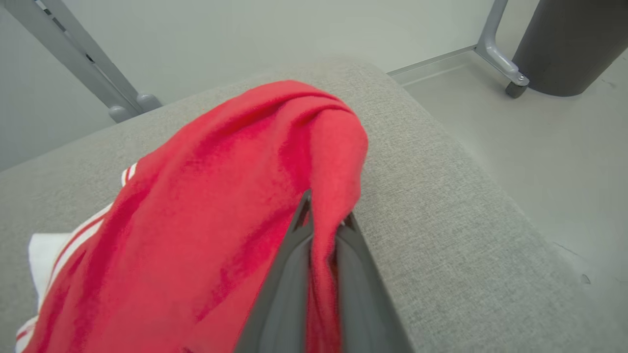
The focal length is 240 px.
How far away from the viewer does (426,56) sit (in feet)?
2.418

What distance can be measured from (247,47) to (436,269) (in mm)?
564

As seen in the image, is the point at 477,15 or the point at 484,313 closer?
the point at 484,313

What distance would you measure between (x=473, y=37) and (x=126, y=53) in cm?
93.0

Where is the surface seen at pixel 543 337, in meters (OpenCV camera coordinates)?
(0.133, 0.094, 0.132)

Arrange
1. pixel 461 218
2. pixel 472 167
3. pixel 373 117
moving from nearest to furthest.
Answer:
pixel 461 218 < pixel 472 167 < pixel 373 117

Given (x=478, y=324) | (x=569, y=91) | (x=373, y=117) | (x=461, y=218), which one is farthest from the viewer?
(x=569, y=91)

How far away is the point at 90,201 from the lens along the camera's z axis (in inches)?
8.52

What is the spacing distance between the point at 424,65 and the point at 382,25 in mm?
298

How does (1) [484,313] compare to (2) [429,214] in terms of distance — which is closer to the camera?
(1) [484,313]

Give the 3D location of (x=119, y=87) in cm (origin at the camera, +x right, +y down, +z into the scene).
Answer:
(-41.4, -18.6, 50.4)

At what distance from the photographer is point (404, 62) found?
725 mm

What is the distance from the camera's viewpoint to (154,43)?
0.469 m

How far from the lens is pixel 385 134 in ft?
0.763

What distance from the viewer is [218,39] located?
50.5 cm

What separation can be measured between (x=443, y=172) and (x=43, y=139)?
78.5 cm

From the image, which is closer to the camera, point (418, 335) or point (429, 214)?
point (418, 335)

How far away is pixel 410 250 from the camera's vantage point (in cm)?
16.6

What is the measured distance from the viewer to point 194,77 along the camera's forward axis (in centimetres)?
54.6

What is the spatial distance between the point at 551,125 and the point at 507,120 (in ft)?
0.384

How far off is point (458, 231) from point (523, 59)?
0.810 meters

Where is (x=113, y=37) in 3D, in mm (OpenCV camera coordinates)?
(-374, -257, 435)

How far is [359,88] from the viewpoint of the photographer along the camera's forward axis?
0.283 meters
